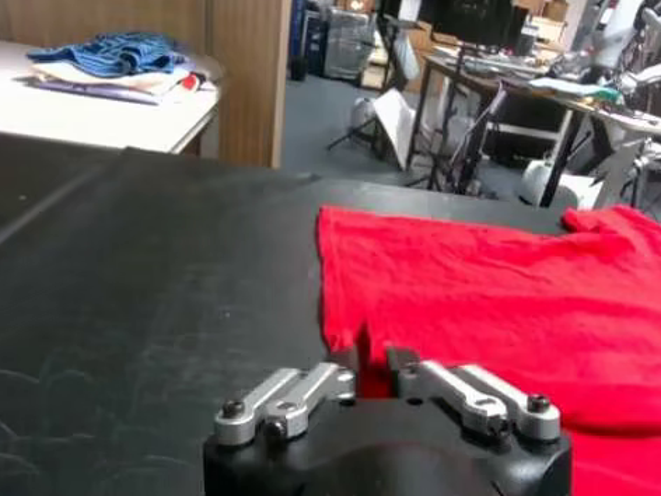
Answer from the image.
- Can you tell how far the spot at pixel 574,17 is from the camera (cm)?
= 602.6
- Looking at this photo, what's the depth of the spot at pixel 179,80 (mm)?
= 845
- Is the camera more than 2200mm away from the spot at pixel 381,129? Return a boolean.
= true
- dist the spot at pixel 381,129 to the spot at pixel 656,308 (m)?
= 3.165
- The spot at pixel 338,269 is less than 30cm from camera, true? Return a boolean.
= false
